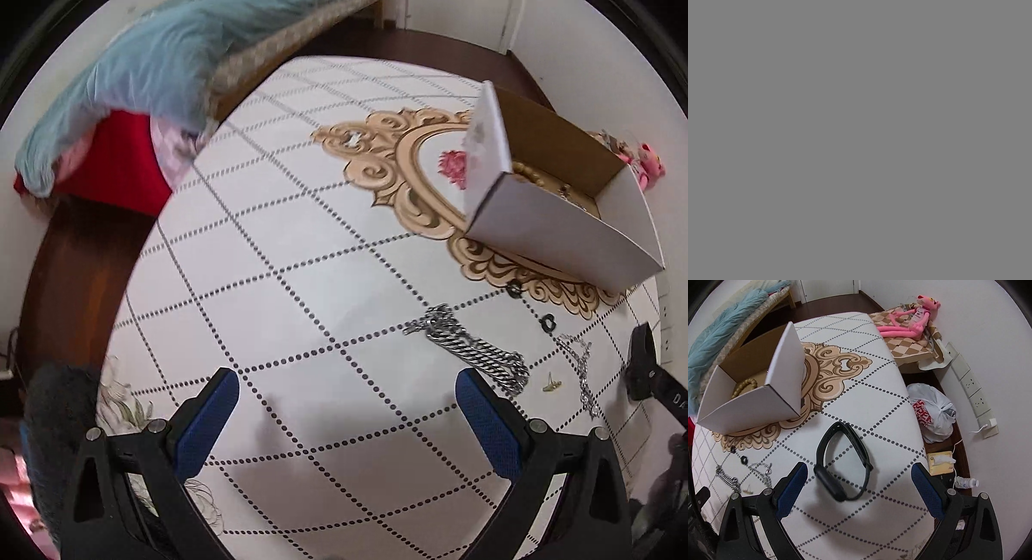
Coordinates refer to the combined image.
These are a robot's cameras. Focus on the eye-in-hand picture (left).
A string stretched from the small gold earring at pixel (552, 382) to the table at pixel (301, 215) would measure 22 cm.
A string stretched from the spot at (560, 236) to the spot at (403, 344) would measure 12 cm.
A string stretched from the spot at (274, 158) to the spot at (541, 383) would measure 27 cm.
A string stretched from the white cardboard box at pixel (555, 233) to the spot at (152, 145) would measure 52 cm.
A string stretched from the spot at (284, 443) to the spot at (265, 412) would measure 2 cm.
Measured from the camera, the closer of the table at pixel (301, 215) and the white cardboard box at pixel (555, 233) is the white cardboard box.
